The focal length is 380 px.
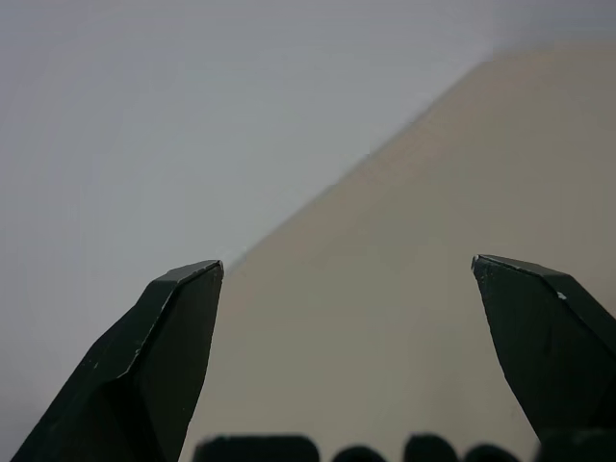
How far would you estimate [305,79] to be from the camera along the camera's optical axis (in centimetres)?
57.0

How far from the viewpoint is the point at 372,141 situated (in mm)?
619

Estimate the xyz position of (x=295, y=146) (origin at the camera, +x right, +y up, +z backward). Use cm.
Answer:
(-1.1, 13.4, -60.9)

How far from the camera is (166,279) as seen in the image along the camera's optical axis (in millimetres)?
78

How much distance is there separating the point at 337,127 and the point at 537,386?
56.3 cm

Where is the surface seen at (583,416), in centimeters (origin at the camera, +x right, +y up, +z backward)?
(4.8, -3.2, -6.4)

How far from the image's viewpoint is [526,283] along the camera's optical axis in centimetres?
8.0

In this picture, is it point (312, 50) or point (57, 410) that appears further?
point (312, 50)

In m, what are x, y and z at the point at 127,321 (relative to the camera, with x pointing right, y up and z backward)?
(-0.031, -0.016, -0.066)

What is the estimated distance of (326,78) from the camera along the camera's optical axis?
57.3cm

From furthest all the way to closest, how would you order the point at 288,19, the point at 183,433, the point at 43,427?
the point at 288,19 → the point at 183,433 → the point at 43,427

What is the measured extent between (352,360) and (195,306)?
24.9cm

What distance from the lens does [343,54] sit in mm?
562

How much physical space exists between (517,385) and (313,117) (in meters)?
0.55

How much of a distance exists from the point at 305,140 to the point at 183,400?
1.845ft

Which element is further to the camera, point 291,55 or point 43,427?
point 291,55

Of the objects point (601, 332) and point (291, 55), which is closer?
point (601, 332)

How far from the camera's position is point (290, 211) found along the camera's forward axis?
0.65 meters

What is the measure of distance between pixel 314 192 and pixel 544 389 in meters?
0.58

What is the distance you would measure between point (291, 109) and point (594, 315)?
0.56m

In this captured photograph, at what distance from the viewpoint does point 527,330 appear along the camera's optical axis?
7.9 centimetres

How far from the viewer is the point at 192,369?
7.8 centimetres

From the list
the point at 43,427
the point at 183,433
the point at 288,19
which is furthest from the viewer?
the point at 288,19
